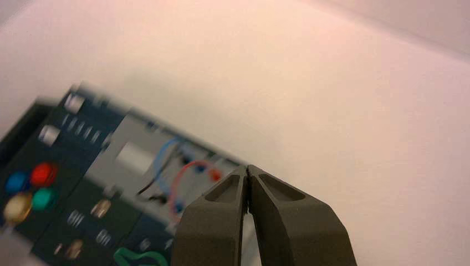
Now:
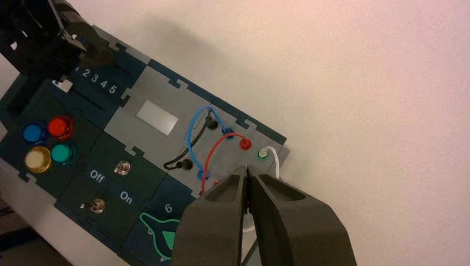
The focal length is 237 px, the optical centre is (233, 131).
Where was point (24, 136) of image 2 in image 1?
[6, 186]
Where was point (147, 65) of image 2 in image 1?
[127, 112]
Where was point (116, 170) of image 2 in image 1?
[95, 209]
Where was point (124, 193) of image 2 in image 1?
[103, 232]
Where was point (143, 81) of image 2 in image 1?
[123, 127]
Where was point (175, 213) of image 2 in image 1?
[153, 247]
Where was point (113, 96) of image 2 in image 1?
[95, 141]
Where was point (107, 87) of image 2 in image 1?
[90, 135]
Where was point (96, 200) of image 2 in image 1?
[74, 242]
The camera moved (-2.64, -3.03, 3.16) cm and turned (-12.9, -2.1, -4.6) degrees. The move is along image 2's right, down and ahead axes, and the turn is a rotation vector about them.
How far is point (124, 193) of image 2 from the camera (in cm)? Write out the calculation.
Match in image 1: (103, 232)
Lens distortion: small
Corrected for the turn = (103, 232) rotated by (12.9, 2.1, 4.6) degrees = (116, 163)
Shift in y = 163 - 193 = -30 px
Pixels from centre = 163 - 131 = 32 px
Depth = (focal length * move down - pixels from centre * move ahead) / shift = (237 * (-3.03) - 32 * 3.16) / (-30) = (-718.11 - 101.12) / (-30) = -819.23 / (-30) = 27.3 cm
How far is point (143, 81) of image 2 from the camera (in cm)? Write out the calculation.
Match in image 1: (123, 127)
Lens distortion: small
Corrected for the turn = (123, 127) rotated by (12.9, 2.1, 4.6) degrees = (133, 64)
Shift in y = 64 - 81 = -17 px
Pixels from centre = 64 - 131 = -67 px
Depth = (focal length * move down - pixels from centre * move ahead) / shift = (237 * (-3.03) - (-67) * 3.16) / (-17) = (-718.11 - (-211.72)) / (-17) = -506.39 / (-17) = 29.8 cm
